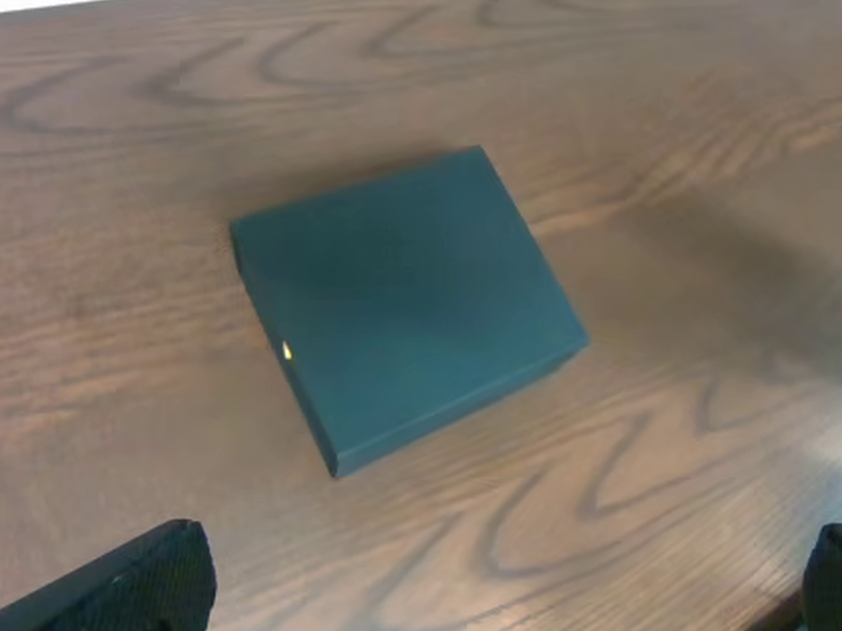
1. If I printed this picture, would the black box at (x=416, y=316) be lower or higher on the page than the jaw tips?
The black box at (x=416, y=316) is higher in the picture.
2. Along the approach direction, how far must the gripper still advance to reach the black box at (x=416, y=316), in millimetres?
The black box at (x=416, y=316) is 337mm ahead.
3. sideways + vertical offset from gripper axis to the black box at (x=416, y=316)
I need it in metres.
Move 0.061m left and 0.120m down.
